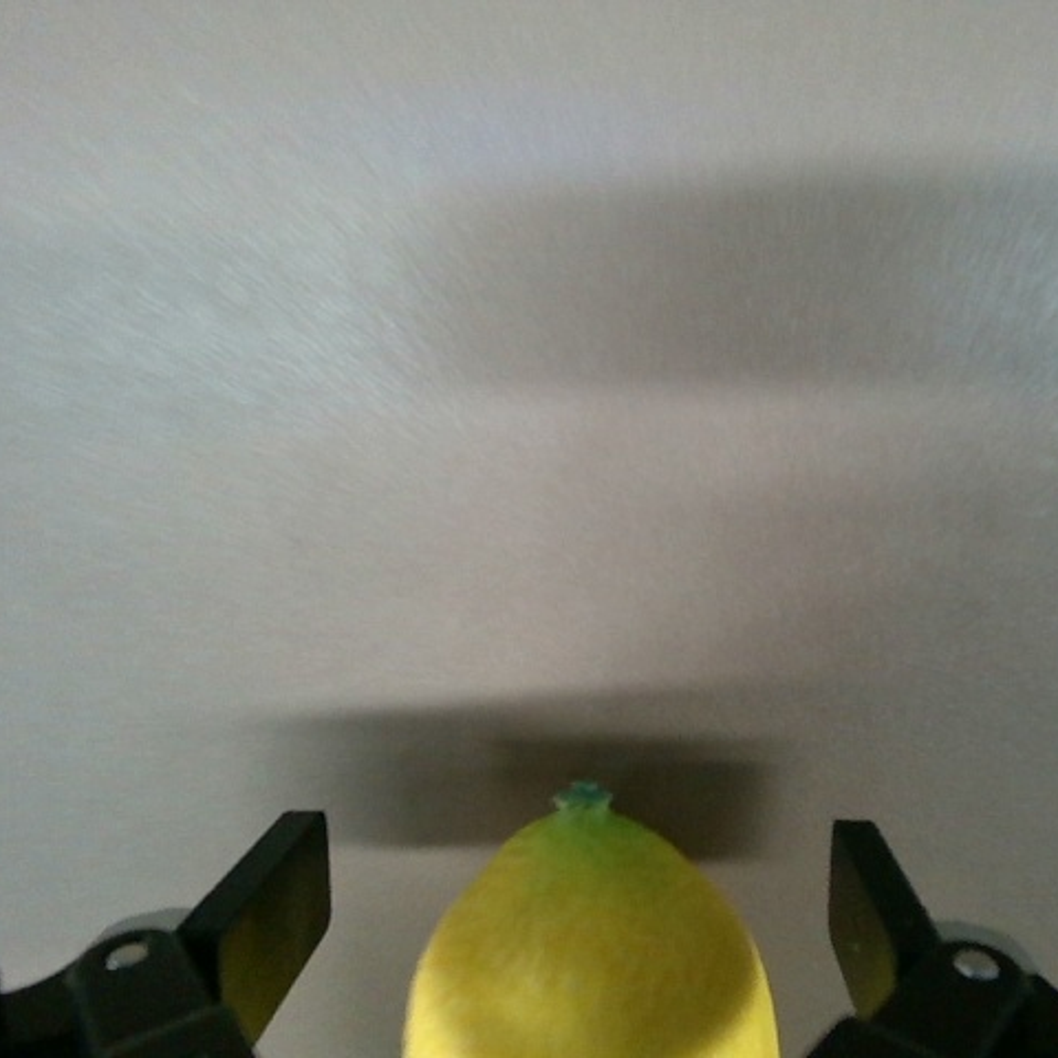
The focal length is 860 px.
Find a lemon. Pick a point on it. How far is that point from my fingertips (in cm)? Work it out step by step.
Where the fingertips would meet: pixel (581, 861), depth ≈ 16.4 cm
Lemon: pixel (591, 942), depth ≈ 12.5 cm
Forward = object depth - fingertip depth = 12.5 - 16.4 = -3.9 cm
Right of the fingertips ≈ 0.4 cm
Down from the fingertips ≈ -0.3 cm
Distance = √(forward² + right² + down²) = √((-3.9)² + 0.4² + (-0.3)²) = 3.9 cm
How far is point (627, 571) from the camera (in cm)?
14.9
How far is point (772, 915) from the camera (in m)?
0.167
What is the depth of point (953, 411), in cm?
14.2
